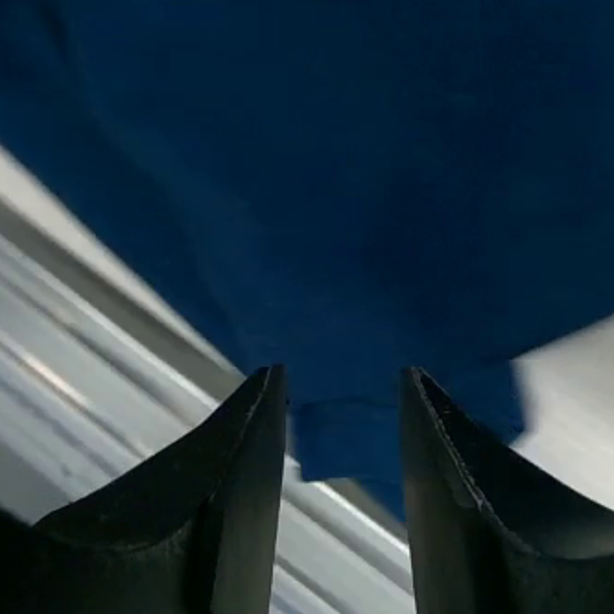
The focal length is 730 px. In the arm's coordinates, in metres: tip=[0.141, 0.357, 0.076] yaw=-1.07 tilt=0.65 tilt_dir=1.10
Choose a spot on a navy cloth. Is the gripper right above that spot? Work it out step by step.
Navy cloth: at (354, 91)
Going straight down, the gripper lands at: (429, 291)
Gap right in the image: about -0.021 m
Gap up in the image: about 0.053 m
Image right, in the arm's axes = (cos(yaw), sin(yaw)) = (cos(-1.07), sin(-1.07)) = (0.480, -0.877)
Image up, in the arm's axes = (-sin(yaw), cos(yaw)) = (0.877, 0.480)
Move = gap right * image right + gap up * image up = -0.021 * (0.480, -0.877) + 0.053 * (0.877, 0.480) = (0.036, 0.044) m
Target = tip + move = (0.141, 0.357) + (0.036, 0.044) = (0.177, 0.401) m
Length of the move = sqrt(0.036^2 + 0.044^2) = 0.057 m
Lined up (within 0.02 m)? 0.057 >= 0.02, so no
